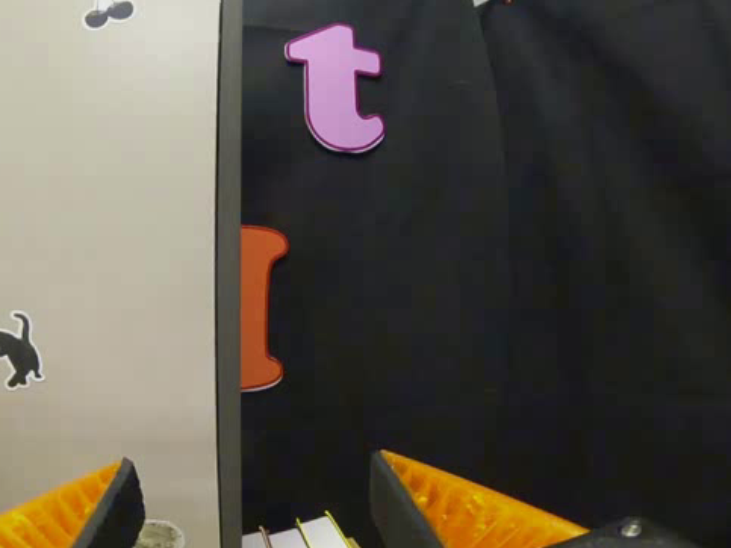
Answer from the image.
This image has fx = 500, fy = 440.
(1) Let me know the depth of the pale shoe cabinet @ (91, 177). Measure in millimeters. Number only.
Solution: 261
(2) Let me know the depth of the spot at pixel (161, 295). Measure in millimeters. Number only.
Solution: 286
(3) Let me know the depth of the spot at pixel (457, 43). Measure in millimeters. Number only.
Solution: 891
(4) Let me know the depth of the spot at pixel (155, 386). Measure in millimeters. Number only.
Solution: 288
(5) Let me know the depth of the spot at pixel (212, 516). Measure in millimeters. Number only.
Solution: 313
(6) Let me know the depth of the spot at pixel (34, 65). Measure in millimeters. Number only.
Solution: 236
